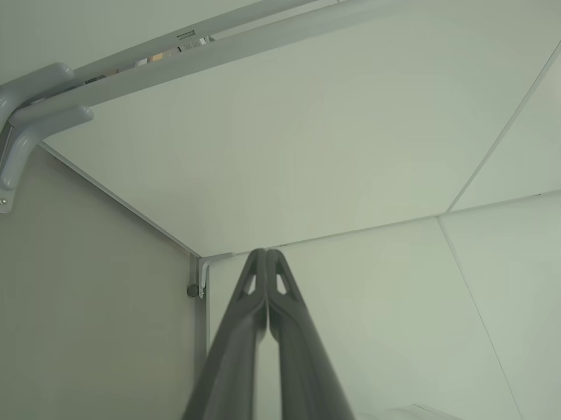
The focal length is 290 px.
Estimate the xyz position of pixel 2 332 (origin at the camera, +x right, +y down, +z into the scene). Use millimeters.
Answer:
(-521, 232, 494)

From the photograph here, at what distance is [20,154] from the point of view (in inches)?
19.37

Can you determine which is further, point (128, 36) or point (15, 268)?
point (15, 268)

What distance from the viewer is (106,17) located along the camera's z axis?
0.39 meters

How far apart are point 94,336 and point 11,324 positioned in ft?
0.71

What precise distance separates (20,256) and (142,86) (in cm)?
45.6

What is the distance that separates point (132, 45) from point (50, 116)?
19.9cm

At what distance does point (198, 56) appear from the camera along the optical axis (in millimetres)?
452

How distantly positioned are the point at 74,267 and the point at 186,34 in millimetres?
625

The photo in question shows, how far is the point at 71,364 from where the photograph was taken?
2.018 feet

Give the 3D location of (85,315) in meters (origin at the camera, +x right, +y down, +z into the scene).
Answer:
(-0.490, 0.269, 0.693)

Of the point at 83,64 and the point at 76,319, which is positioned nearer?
the point at 83,64

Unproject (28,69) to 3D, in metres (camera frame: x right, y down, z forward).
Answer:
(-0.409, -0.229, 0.424)

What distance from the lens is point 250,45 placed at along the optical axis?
0.45 metres

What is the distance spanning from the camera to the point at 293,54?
48.0 cm

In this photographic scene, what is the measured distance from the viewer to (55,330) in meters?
0.60

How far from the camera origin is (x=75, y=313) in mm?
668

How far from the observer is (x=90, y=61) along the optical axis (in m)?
0.44

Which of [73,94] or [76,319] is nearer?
[73,94]

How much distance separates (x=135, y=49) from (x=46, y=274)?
1.760 feet
